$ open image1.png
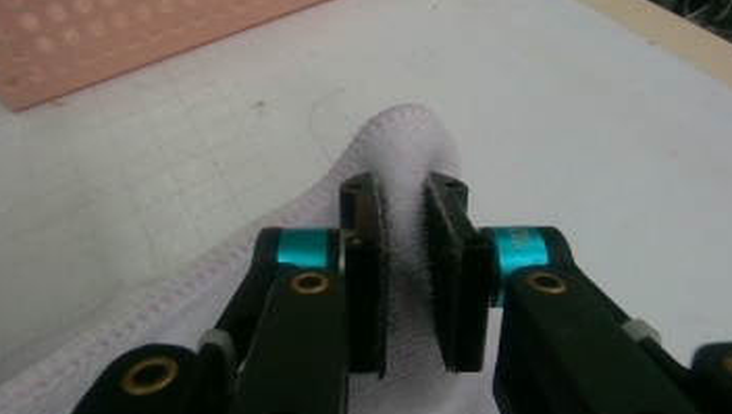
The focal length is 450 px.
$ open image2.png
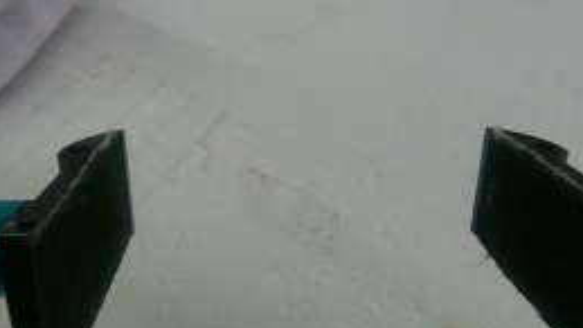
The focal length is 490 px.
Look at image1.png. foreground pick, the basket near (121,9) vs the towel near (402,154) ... the towel
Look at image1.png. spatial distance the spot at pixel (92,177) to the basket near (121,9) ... 11 cm
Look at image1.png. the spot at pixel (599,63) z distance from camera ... 29 cm
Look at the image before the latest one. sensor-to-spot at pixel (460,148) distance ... 25 cm
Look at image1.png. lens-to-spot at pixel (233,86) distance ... 29 cm
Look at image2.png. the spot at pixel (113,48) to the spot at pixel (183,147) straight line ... 9 cm
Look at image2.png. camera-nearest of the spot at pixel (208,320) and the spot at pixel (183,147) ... the spot at pixel (208,320)
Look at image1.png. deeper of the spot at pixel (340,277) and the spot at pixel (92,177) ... the spot at pixel (92,177)
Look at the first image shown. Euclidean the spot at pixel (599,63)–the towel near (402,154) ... 22 cm
